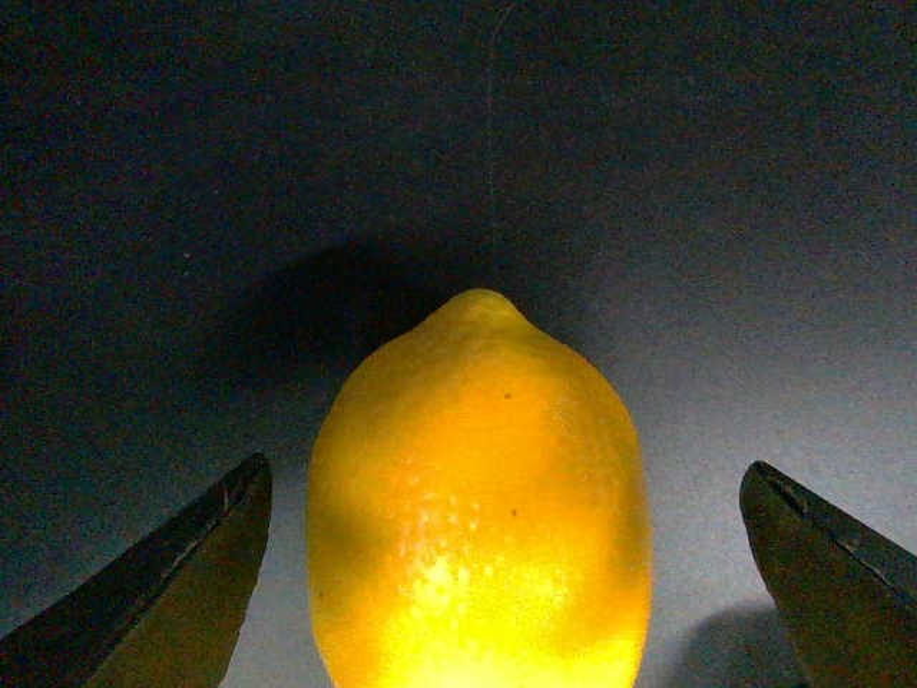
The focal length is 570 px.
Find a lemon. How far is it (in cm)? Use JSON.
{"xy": [482, 503], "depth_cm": 8.0}
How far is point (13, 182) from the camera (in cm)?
14.1
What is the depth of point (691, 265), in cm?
14.3
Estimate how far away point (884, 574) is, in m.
0.072
